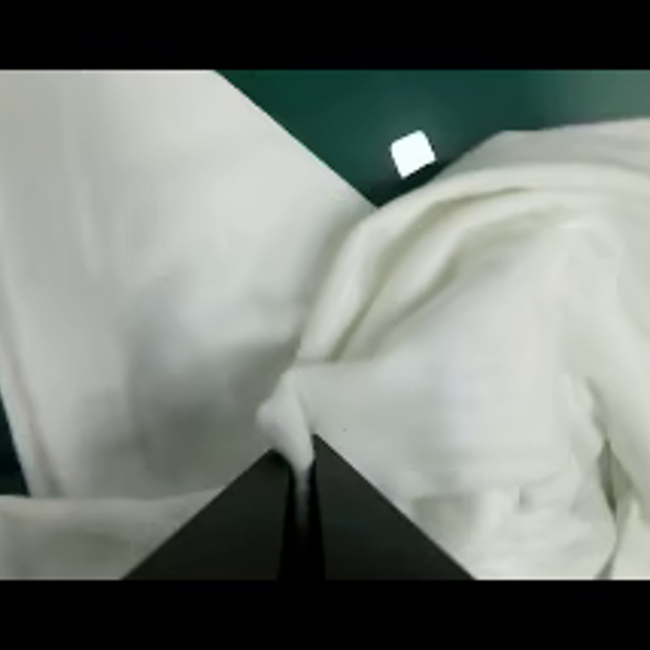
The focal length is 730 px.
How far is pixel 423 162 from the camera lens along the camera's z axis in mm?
228

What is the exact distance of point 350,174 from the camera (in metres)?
0.217

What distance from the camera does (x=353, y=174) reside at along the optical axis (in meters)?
0.217

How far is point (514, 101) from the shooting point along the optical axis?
244 mm

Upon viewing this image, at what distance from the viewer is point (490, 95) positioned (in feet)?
0.787

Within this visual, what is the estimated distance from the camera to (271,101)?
8.09 inches
